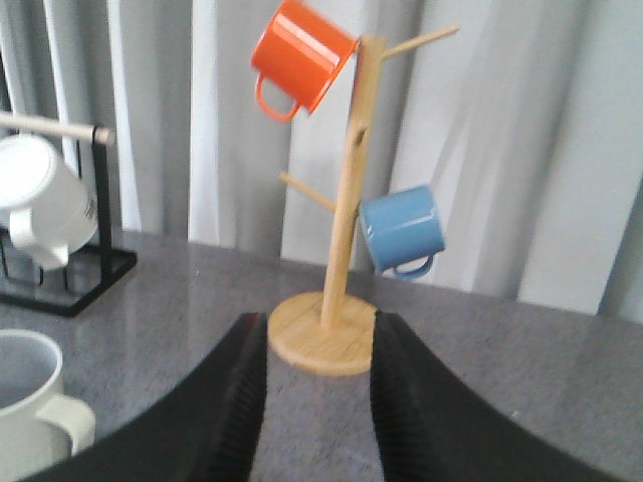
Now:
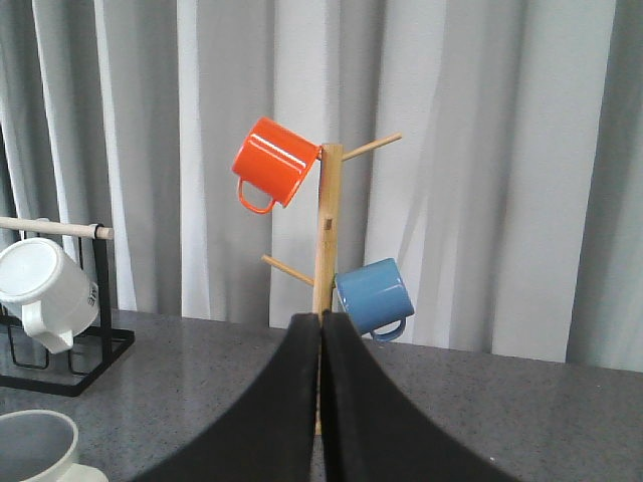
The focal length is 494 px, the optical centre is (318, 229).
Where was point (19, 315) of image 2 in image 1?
[7, 224]
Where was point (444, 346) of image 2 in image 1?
[467, 290]
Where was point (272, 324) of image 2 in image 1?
[284, 255]
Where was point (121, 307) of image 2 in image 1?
[124, 226]
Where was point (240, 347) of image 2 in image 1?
[249, 276]
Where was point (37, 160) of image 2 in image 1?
[34, 56]
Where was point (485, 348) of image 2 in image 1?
[511, 295]
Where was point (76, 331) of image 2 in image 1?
[73, 247]
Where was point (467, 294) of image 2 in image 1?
[499, 236]
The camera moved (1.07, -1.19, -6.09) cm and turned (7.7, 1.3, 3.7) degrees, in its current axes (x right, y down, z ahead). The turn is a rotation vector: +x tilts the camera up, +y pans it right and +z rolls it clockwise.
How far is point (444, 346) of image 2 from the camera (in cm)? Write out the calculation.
In image 1: (467, 290)
Lens distortion: small
Without the rotation = (467, 290) rotated by (-7.7, -1.3, -3.7) degrees = (464, 349)
Shift in x = 464 - 444 = 20 px
Pixels from centre = 464 - 318 = 146 px
Depth = (focal length * move right - pixels from centre * move ahead) / shift = (494 * 1.07 - 146 * (-6.09)) / 20 = (528.58 - (-889.14)) / 20 = 1417.72 / 20 = 70.9 cm
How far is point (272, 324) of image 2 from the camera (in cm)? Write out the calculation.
In image 1: (284, 255)
Lens distortion: small
Without the rotation = (284, 255) rotated by (-7.7, -1.3, -3.7) degrees = (276, 325)
Shift in x = 276 - 272 = 4 px, too small to triangulate
Depth ~ 75.1 cm
